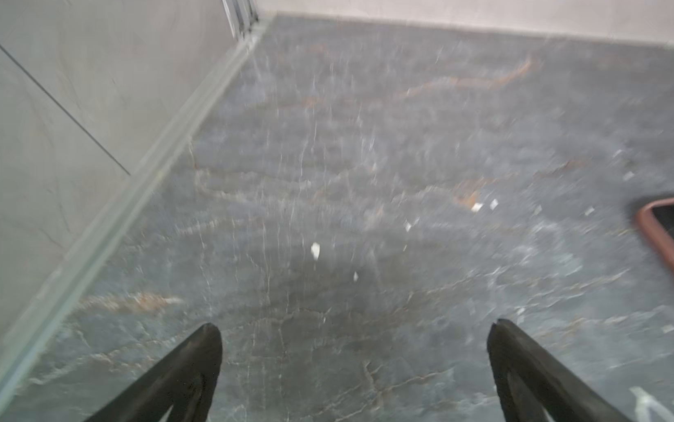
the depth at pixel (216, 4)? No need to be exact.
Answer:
Approximately 38 cm.
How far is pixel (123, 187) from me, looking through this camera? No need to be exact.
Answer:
Maybe 30 cm.
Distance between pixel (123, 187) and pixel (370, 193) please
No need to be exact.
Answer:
Looks like 26 cm.
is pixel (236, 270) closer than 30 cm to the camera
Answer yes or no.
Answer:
yes
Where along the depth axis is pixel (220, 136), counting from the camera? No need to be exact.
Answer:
Looks like 27 cm.
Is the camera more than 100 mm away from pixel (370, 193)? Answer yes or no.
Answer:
yes
